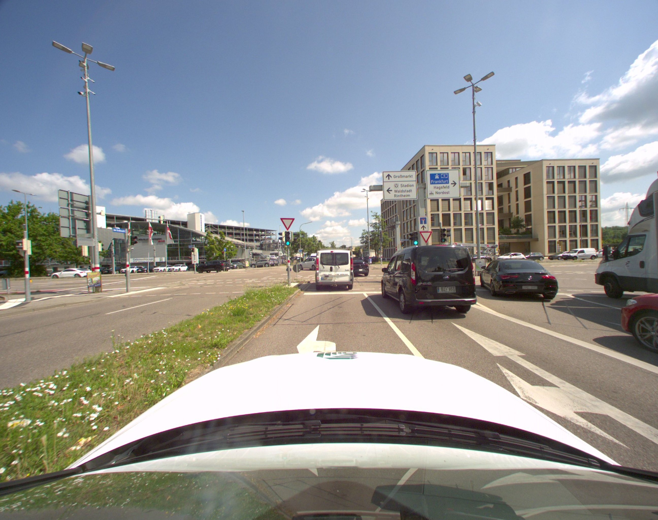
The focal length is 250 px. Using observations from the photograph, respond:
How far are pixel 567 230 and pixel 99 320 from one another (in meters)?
81.9

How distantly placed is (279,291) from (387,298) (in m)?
4.24

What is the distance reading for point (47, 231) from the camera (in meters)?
41.0

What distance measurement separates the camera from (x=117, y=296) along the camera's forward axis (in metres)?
12.0

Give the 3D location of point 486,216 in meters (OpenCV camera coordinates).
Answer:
(35.73, -9.62, 57.46)

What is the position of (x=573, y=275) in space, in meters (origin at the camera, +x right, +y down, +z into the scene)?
(15.74, 1.13, 16.15)

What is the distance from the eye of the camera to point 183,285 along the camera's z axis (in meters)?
17.1

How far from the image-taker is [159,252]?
196 feet

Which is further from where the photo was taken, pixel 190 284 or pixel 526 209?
pixel 526 209

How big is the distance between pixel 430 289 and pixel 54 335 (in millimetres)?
8436

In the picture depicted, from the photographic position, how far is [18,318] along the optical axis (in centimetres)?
746

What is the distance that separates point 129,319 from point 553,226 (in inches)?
3085

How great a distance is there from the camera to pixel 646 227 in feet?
23.9

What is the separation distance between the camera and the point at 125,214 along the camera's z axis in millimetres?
18939

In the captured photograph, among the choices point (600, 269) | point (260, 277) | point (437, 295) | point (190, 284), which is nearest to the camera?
point (437, 295)

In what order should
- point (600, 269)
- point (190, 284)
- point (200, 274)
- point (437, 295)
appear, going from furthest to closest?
point (200, 274)
point (190, 284)
point (600, 269)
point (437, 295)

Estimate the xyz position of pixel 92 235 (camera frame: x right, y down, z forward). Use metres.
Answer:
(-14.73, -1.40, 15.05)

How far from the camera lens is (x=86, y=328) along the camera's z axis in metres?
5.89

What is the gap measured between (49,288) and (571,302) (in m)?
33.0

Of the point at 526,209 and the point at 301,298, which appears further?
the point at 526,209

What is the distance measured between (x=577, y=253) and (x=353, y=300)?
4751 cm

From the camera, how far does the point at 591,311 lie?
6558 millimetres

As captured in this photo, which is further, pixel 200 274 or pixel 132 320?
pixel 200 274
